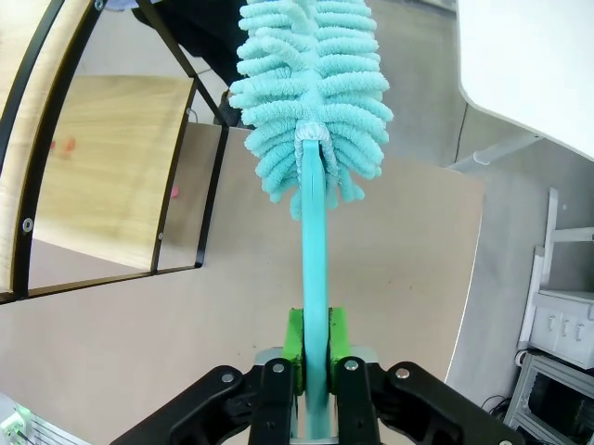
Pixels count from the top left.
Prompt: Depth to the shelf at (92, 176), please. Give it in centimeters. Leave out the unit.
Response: 32.9

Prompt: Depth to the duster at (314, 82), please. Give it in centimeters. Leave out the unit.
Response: 13.0

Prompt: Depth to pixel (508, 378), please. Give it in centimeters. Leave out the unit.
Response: 113.3

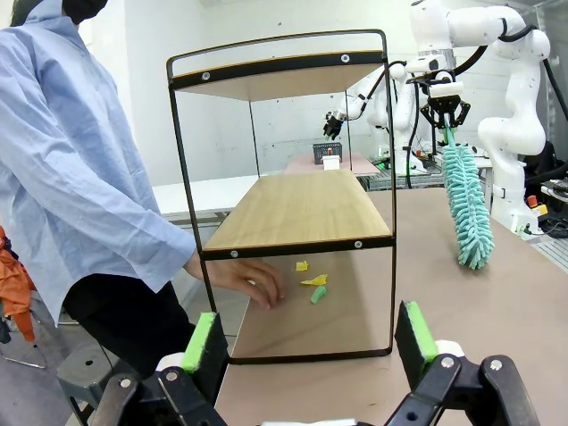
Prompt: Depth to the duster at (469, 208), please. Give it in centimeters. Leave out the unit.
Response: 50.7

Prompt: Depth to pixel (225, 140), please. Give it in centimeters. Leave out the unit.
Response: 344.0

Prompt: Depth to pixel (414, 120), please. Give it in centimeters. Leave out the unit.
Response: 185.7

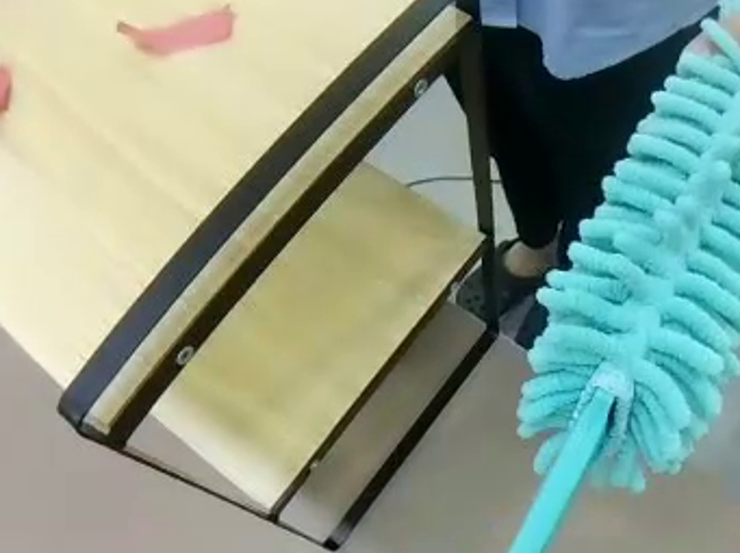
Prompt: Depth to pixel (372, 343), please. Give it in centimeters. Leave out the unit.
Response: 48.2

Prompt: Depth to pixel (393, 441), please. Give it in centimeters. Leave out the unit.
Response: 63.0

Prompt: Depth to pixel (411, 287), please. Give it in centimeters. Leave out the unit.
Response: 49.3

